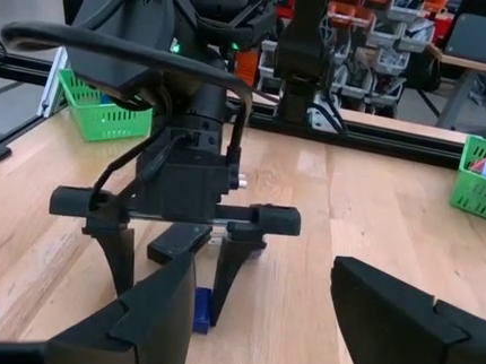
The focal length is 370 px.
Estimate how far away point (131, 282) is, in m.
0.28
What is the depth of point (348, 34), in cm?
196.3
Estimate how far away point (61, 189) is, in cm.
25.5
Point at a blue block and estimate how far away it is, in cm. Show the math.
Position in the image: (204, 293)
Edges: (200, 332), (204, 287)
Size in the image = √((204 − 200)² + (332 − 287)²) = 45 px
Real size ≈ 3.5 cm
Depth = focal length × real size / size in the image = 370 × 3.5 / 45 = 28.8 cm
